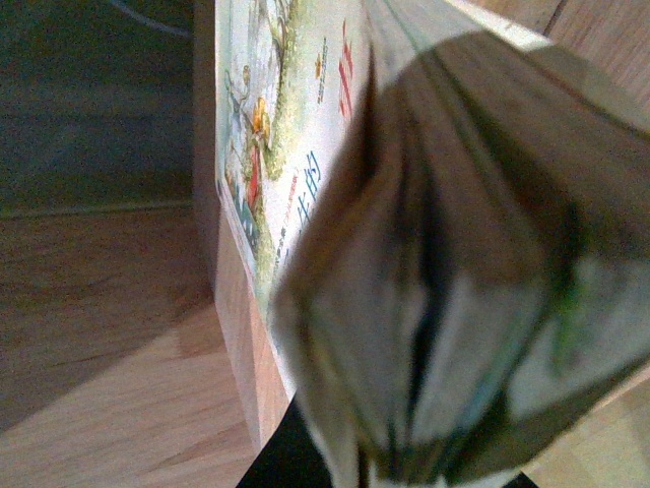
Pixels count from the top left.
> Report the point-to-point distance between the spot at (584, 283) and the spot at (233, 147). In inches, please. Number only.
5.8
> Report the point-to-point distance between the spot at (273, 402) and the spot at (313, 177). In inches, please. Number only.
6.0
> Report the point-to-point distance between the spot at (242, 430) and the spot at (254, 378). In inches, please. Number only.
2.3
> What's the camera's distance to the spot at (313, 177)? In inches, please. Number only.
4.3
> Guess how far the spot at (584, 283) is from the lens. In inches, please. Number only.
2.6
> How far from the camera would you say the spot at (273, 402) is? In inches, please. Number only.
8.6
